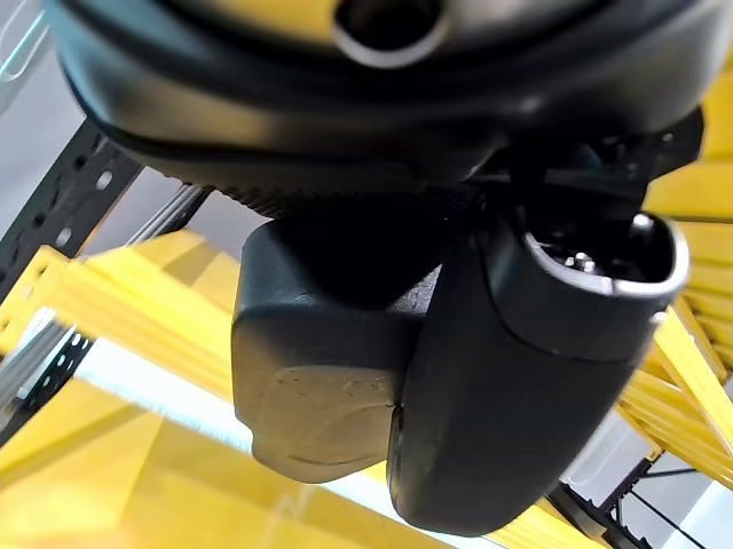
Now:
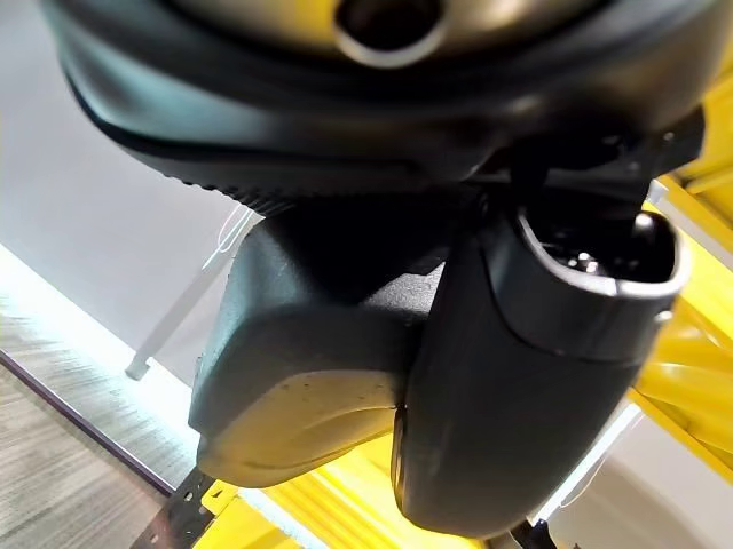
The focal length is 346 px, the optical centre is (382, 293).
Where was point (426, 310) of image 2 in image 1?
moved
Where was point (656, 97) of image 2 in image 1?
on the gripper
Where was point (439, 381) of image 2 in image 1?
on the gripper
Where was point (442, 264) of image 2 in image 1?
moved
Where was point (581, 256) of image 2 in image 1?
on the gripper
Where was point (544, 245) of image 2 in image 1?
on the gripper
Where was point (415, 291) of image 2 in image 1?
moved
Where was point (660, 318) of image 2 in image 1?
on the gripper
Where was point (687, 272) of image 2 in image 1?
on the gripper
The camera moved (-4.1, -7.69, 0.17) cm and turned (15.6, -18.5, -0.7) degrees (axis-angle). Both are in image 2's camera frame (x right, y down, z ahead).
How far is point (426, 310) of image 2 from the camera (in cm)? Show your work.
Same point in image 1: it moved, so can't triangulate
Estimated depth ≈ 7.5 cm
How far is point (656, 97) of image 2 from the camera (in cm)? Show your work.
Same point in image 1: it moves with the camera, so can't triangulate
Estimated depth ≈ 4.7 cm
